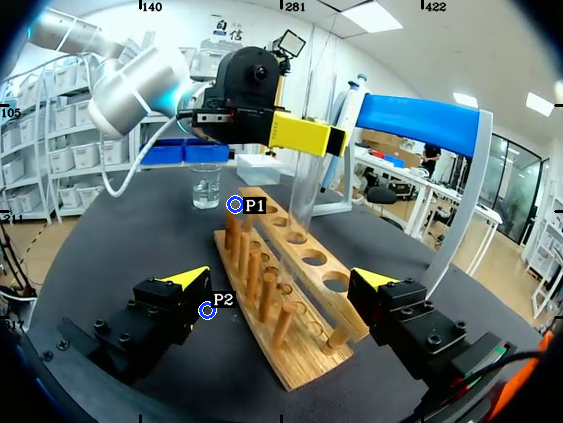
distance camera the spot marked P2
The estimated depth of the spot marked P2 from the camera is 17.7cm.
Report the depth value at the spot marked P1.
The camera's distance to the spot marked P1 comes out to 42.0cm.
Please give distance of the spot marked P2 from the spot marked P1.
Taking depth into account, the spot marked P2 and the spot marked P1 are 27.2cm apart.
